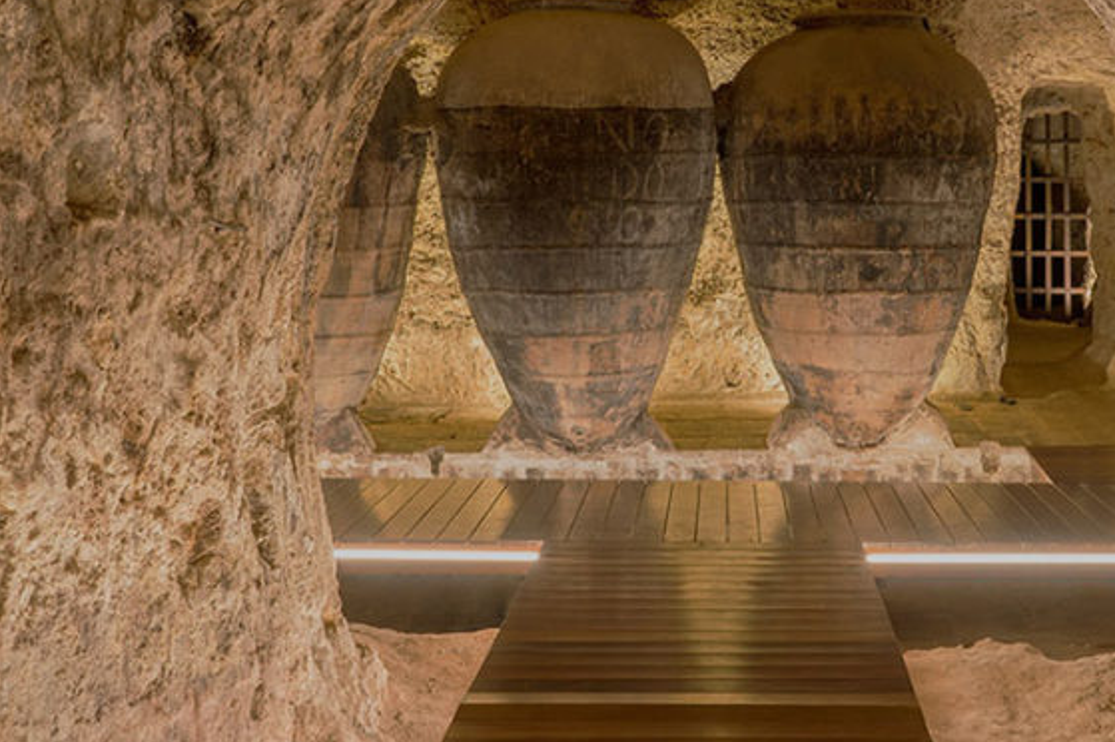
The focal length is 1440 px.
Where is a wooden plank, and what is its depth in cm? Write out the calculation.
Location: (691, 687)
Edge pixels: (457, 713), (902, 671)
Apparent size = √((902 - 457)² + (713 - 671)²) = 447 px
Real size ≈ 123.9 cm
Distance from the camera = focal length × real size / apparent size = 1440 × 123.9 / 447 = 399.1 cm
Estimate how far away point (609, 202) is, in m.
5.945
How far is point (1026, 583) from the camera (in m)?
5.565
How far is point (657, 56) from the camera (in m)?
6.082
